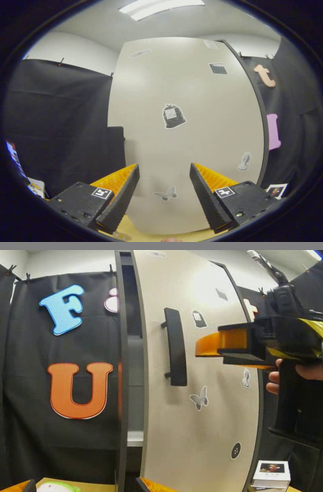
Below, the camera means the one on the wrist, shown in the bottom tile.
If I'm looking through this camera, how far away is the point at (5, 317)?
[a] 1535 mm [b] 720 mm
[b] 720 mm
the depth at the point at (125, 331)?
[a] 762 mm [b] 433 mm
[b] 433 mm
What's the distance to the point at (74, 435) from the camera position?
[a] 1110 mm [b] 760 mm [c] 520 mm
[b] 760 mm
